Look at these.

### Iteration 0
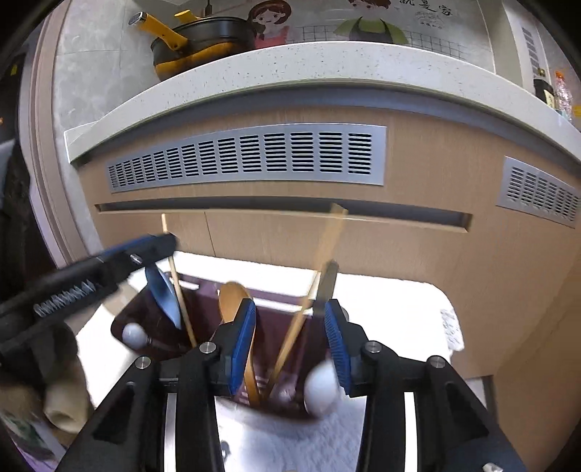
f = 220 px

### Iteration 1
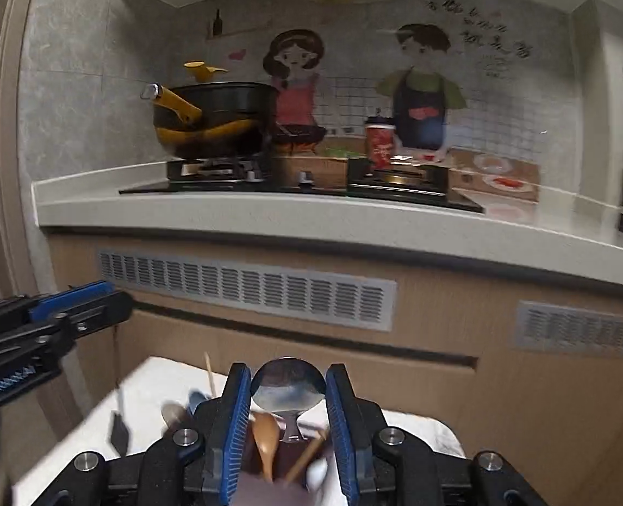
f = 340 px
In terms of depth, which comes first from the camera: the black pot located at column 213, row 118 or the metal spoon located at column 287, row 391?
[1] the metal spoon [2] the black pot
[1] the metal spoon
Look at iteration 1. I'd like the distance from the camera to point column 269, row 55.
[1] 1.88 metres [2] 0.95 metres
[2] 0.95 metres
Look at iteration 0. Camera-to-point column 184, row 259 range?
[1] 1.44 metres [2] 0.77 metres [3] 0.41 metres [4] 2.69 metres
[3] 0.41 metres
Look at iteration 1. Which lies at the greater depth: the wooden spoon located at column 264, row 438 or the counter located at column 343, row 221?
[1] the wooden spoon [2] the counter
[2] the counter
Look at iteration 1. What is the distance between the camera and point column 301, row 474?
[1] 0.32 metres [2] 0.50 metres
[1] 0.32 metres
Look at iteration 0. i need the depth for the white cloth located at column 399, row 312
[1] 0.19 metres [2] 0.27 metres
[2] 0.27 metres
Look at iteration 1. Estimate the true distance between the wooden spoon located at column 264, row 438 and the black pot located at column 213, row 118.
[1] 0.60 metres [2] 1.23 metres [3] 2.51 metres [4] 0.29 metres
[1] 0.60 metres
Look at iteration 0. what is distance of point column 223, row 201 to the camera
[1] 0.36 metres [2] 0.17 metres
[1] 0.36 metres
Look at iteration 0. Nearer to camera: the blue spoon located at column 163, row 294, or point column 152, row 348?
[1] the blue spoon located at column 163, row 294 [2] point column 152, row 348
[2] point column 152, row 348
